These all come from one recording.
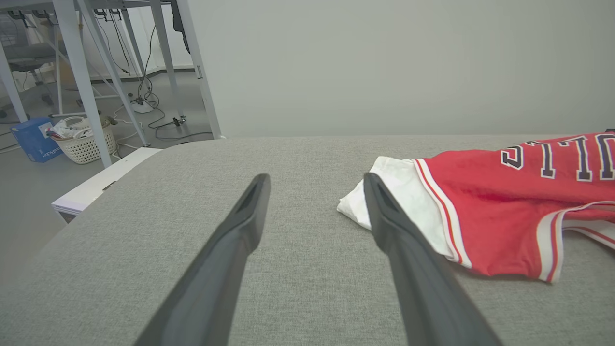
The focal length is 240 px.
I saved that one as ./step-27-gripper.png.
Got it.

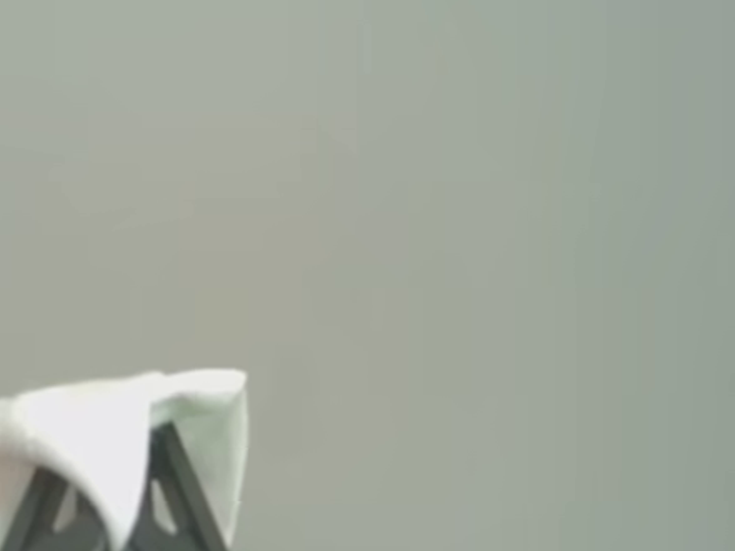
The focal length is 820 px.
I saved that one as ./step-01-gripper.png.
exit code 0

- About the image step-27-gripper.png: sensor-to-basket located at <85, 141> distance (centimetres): 111
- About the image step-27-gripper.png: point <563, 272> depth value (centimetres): 20
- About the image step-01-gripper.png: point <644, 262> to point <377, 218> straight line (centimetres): 13
